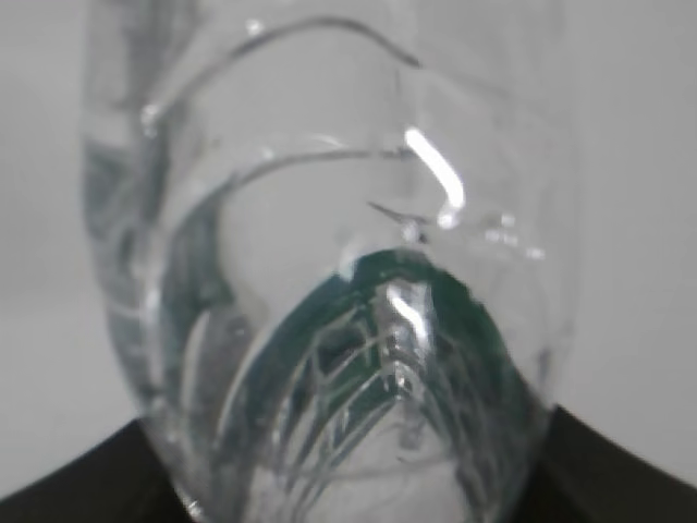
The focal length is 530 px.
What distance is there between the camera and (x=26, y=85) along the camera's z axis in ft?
0.932

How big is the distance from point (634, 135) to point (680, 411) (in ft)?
0.628

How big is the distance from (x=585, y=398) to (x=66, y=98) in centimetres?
38.2

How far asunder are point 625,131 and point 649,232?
74 millimetres

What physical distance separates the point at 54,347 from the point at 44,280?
48 millimetres

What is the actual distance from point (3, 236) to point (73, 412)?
0.139 meters

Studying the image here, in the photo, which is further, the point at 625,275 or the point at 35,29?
the point at 625,275

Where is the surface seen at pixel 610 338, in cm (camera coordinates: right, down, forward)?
(18.1, 6.7, 37.6)

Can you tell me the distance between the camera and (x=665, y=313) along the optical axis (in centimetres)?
37.0

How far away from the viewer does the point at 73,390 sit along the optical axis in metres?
0.362

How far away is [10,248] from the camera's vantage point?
0.299 metres

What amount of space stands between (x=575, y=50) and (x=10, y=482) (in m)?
0.480

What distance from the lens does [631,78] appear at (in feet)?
1.262

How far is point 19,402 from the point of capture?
1.080 feet

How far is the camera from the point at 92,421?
0.381 m

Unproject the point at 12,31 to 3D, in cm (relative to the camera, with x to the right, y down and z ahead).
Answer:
(-17.0, -10.6, 27.0)

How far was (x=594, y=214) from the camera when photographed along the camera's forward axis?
38.5cm

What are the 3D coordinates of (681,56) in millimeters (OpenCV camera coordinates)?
(233, -131, 379)

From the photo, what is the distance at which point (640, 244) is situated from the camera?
1.236ft

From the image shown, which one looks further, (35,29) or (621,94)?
(621,94)
